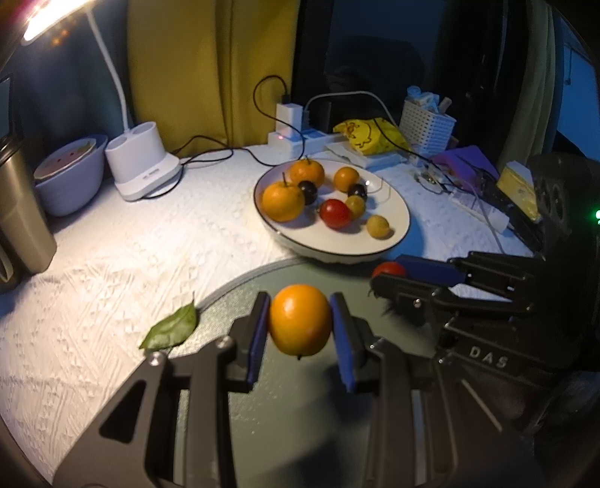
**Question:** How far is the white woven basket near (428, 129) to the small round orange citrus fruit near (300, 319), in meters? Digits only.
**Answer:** 0.473

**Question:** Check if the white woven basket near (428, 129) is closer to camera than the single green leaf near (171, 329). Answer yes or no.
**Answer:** No.

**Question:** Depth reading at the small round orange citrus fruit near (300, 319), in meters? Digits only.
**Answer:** 0.099

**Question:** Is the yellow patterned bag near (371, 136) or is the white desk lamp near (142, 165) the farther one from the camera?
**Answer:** yellow patterned bag

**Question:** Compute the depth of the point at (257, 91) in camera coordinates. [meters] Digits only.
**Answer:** 0.318

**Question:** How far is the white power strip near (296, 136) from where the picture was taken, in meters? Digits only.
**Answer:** 0.371

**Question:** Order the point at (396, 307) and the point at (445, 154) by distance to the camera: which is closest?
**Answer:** point at (396, 307)

